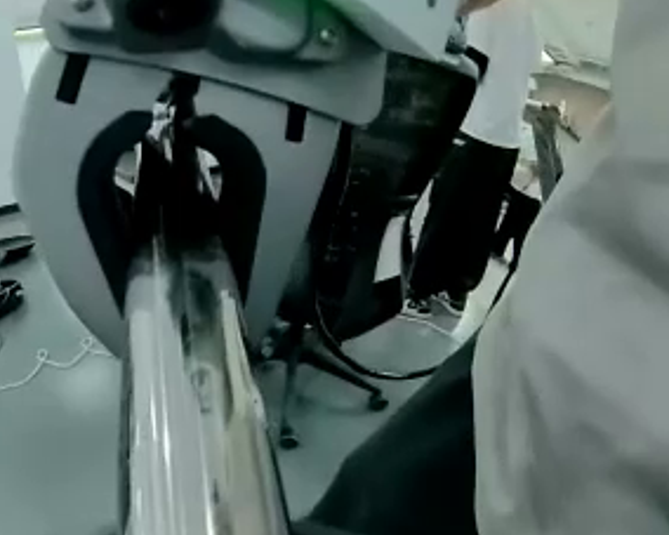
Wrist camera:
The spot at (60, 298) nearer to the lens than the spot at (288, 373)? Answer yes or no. no
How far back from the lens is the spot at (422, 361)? 1.67 m
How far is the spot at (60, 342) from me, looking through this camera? 1.23 m
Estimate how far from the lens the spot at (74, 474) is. 0.74 m
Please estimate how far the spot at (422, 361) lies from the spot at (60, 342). 1.67 m
